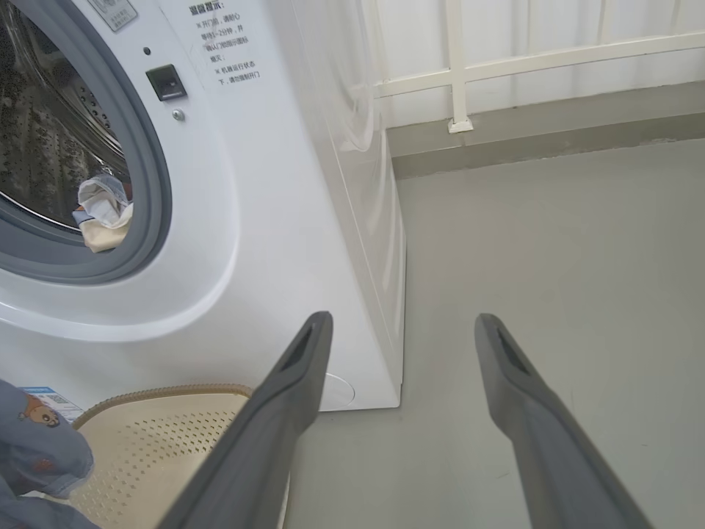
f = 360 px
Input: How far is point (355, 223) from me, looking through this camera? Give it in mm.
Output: Around 336 millimetres.
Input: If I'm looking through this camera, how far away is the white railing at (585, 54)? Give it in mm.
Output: It's 820 millimetres away.
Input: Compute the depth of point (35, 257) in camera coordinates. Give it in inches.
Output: 17 inches or so.
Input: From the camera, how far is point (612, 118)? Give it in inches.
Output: Roughly 31 inches from the viewpoint.
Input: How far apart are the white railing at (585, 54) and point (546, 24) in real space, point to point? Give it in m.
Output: About 0.12 metres.
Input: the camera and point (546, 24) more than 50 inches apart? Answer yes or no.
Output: no
